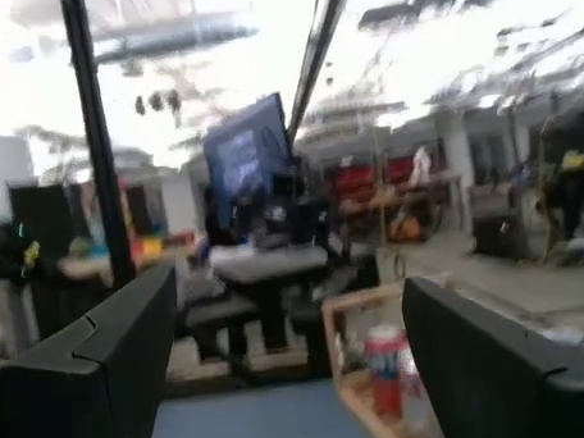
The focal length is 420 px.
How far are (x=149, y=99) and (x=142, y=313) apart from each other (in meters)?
5.11

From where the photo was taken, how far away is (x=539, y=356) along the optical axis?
7.6 centimetres

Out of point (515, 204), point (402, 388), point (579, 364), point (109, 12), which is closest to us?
point (579, 364)

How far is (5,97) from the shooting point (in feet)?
14.13

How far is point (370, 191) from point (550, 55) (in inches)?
96.51

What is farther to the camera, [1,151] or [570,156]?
[570,156]

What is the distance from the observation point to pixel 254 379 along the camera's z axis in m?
0.82

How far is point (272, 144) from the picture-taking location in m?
1.33

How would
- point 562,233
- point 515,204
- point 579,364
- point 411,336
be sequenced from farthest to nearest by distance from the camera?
point 515,204
point 562,233
point 411,336
point 579,364

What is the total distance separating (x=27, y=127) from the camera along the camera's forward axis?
175.79 inches

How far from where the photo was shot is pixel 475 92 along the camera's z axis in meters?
5.24

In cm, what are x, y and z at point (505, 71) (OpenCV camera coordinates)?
(246.0, -171.8, 504.1)

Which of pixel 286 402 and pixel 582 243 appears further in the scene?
pixel 582 243

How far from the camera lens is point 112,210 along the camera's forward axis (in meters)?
0.81

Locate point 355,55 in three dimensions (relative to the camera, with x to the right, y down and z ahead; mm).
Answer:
(721, -1896, 4938)

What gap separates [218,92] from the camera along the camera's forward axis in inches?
187.01

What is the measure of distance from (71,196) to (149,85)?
5.847 ft

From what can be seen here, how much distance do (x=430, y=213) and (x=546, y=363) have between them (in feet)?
18.71

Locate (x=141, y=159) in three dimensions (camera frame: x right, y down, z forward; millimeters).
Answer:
(-1757, -692, 4755)

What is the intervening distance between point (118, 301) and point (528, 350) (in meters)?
0.07

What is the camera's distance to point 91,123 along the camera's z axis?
31.79 inches

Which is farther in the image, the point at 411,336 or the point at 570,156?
the point at 570,156

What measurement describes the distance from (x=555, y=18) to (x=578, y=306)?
126.31 inches
